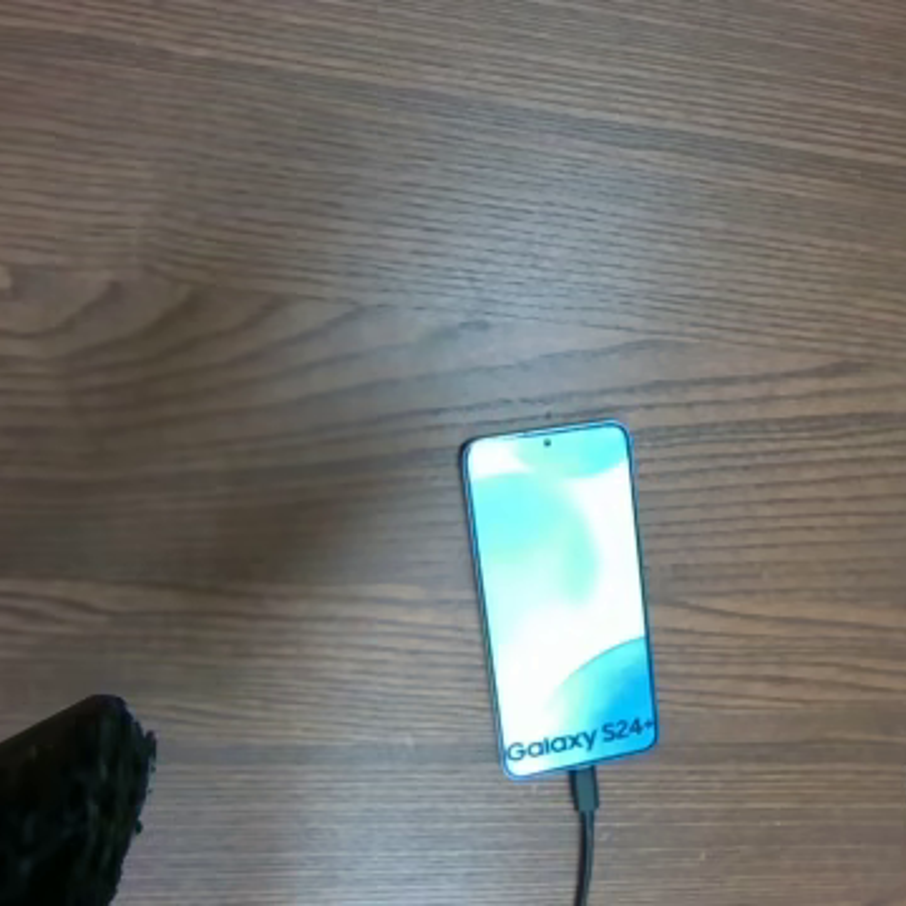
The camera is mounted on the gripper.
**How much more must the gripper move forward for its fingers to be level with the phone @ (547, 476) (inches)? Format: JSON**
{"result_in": 9.8}

